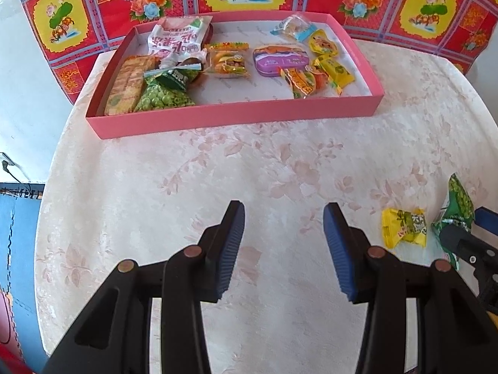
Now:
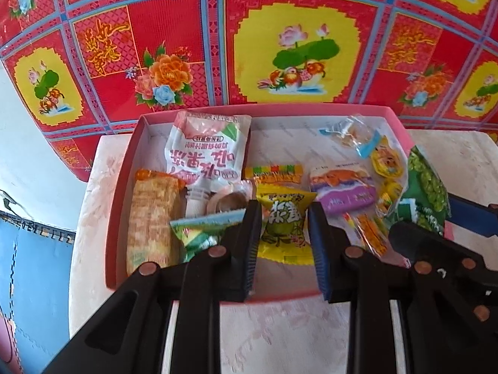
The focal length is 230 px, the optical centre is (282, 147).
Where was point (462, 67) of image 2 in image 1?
out of view
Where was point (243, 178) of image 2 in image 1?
[202, 49]
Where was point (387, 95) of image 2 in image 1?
[327, 5]
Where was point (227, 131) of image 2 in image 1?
[194, 23]
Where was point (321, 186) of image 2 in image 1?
[261, 53]
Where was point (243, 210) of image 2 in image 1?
[199, 64]
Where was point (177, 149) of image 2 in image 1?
[157, 36]
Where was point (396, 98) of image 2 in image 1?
[336, 8]
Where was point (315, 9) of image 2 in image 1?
out of view
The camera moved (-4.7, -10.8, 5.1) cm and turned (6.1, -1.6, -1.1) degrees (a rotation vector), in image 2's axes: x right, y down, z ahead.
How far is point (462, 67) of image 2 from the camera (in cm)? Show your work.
Match in image 1: out of view, so can't triangulate
Estimated depth ≈ 20.7 cm
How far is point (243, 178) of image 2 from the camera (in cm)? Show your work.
Match in image 1: (202, 49)
Lens distortion: too large to triangulate
Estimated depth ≈ 18.3 cm
